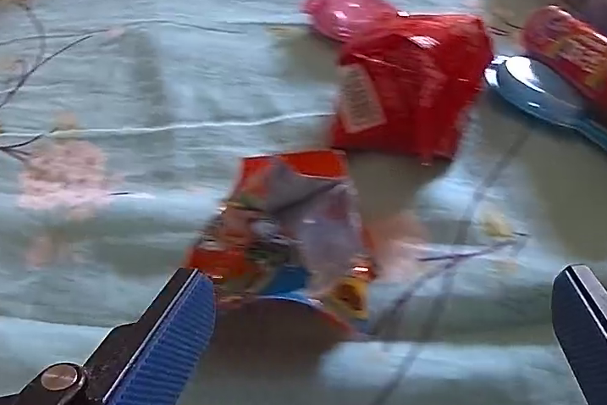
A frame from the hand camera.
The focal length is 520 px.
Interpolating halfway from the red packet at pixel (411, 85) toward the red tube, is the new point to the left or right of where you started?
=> right
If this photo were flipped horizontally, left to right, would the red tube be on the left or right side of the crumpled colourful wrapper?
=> left
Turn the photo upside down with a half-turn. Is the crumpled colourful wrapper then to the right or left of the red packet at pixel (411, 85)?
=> right
